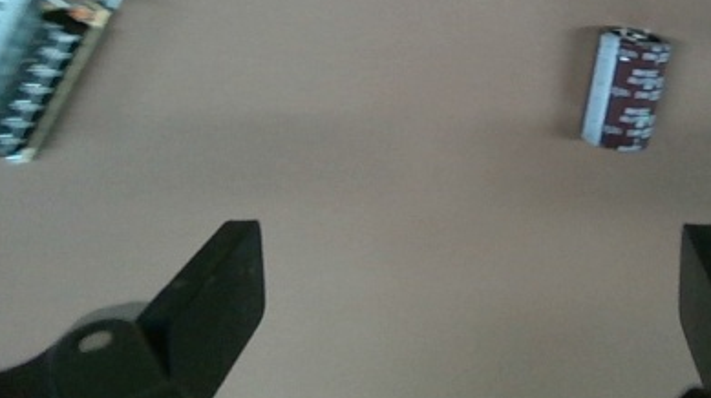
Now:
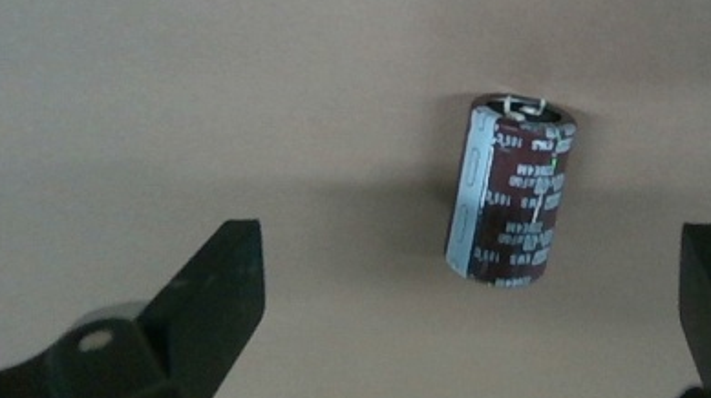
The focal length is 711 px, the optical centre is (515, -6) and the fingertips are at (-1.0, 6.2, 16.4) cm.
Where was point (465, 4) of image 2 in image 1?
out of view
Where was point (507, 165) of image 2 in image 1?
[626, 69]
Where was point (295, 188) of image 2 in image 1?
[468, 103]
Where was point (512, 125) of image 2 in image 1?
[629, 43]
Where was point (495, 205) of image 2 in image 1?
[618, 96]
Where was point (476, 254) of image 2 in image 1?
[605, 129]
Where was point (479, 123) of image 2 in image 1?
[607, 42]
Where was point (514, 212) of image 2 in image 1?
[631, 101]
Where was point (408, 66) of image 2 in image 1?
[552, 8]
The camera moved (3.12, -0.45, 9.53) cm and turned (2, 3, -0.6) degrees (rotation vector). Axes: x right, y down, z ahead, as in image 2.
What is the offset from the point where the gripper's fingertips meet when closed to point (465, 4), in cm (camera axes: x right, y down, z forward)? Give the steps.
In image 1: out of view, so can't triangulate
Depth by eye ≈ 21.0 cm
Right of the camera = (x - centre x) · depth / focal length = (465 - 515) · 21.0 / 711 = -1.5 cm
Down from the camera = (y - centre y) · depth / focal length = (4 - (-6)) · 21.0 / 711 = 0.3 cm
Offset = (right, down, depth) - fingertips = (-1.5, 0.3, 21.0) - (-1.0, 6.2, 16.4) = (-0.5, -5.9, 4.6) cm
Between the fingers? no
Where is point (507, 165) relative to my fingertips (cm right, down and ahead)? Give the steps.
In image 1: (626, 69)
Lens distortion: small
Without the rotation = (626, 69) rotated by (-2, -3, 0.6) degrees = (588, 95)
Disparity in x = 588 - 507 = 81 px
Pixels from centre = 588 - 515 = 73 px
Depth = (focal length · move right - pixels from centre · move ahead) / disparity = (711 · 3.12 - 73 · 9.53) / 81 = (2218.32 - 695.69) / 81 = 1522.63 / 81 = 18.8 cm
Right of the camera = (x - centre x) · depth / focal length = (507 - 515) · 18.8 / 711 = -0.2 cm
Down from the camera = (y - centre y) · depth / focal length = (165 - (-6)) · 18.8 / 711 = 4.5 cm
Offset = (right, down, depth) - fingertips = (-0.2, 4.5, 18.8) - (-1.0, 6.2, 16.4) = (0.8, -1.7, 2.4) cm
Between the fingers? no
